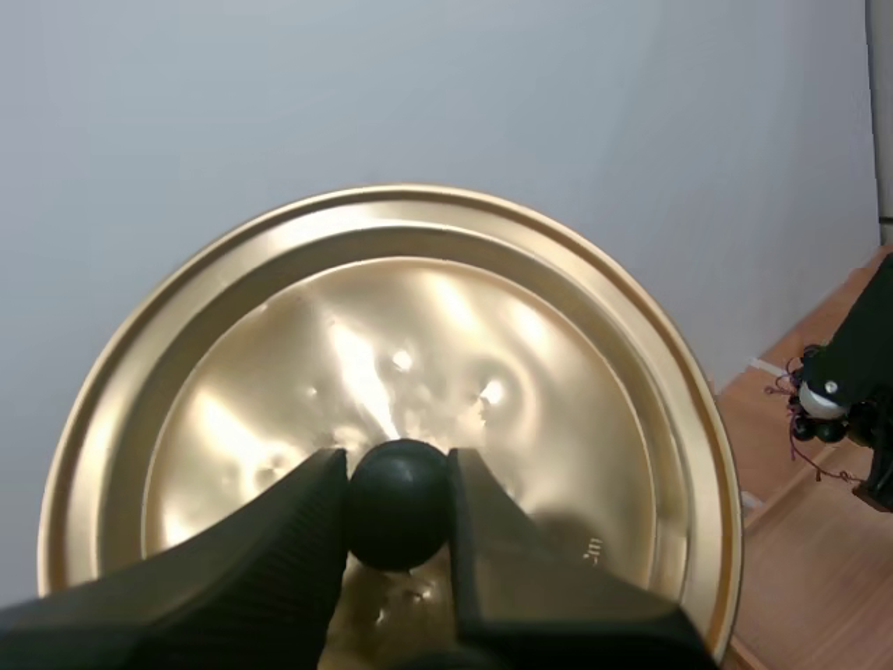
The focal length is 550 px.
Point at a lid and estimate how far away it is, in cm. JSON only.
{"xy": [364, 317], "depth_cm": 15.3}
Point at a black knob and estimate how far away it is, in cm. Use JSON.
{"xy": [398, 494], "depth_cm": 11.7}
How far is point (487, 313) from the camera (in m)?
0.154
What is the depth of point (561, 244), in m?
0.149
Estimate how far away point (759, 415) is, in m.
0.631
